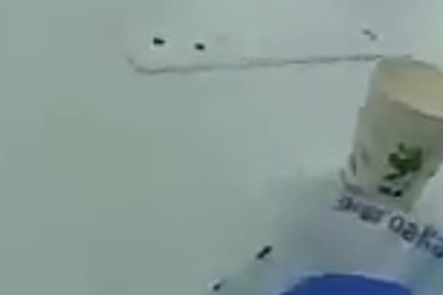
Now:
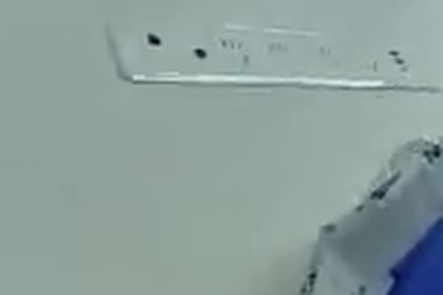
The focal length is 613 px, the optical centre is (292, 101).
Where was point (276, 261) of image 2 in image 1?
[298, 187]
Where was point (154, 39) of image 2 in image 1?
[158, 40]
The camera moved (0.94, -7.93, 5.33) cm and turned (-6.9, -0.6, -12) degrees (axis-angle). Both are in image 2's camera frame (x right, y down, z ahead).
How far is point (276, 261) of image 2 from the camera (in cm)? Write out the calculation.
Match in image 1: (298, 187)
Lens distortion: too large to triangulate
Depth ≈ 32.6 cm
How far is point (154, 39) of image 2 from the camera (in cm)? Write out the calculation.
Match in image 1: (158, 40)
Lens distortion: small
With the camera's turn undone = (158, 40) rotated by (6.9, 0.6, 12) degrees = (185, -62)
Shift in y = -62 − 39 = -101 px
Pixels from centre = -62 − 101 = -163 px
Depth = (focal length × move down − pixels from centre × move ahead) / shift = (613 × (-7.93) − (-163) × 5.33) / (-101) = (-4861.09 − (-868.79)) / (-101) = -3992.3 / (-101) = 39.5 cm
